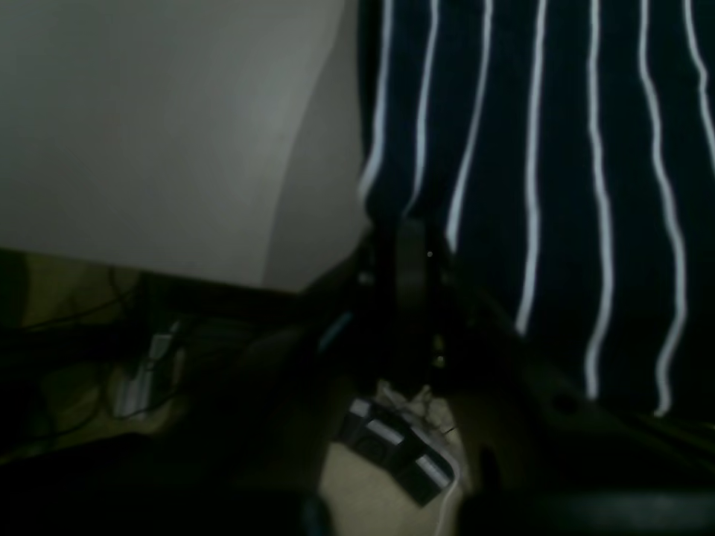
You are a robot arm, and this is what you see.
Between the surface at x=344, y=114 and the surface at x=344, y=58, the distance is 1.2 inches.
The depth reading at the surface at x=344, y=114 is 8.1 inches.
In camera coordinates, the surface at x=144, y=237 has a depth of 8.2 inches.
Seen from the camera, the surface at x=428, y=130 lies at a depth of 7.3 inches.
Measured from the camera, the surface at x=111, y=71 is 8.5 inches away.
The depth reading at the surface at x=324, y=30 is 8.3 inches.
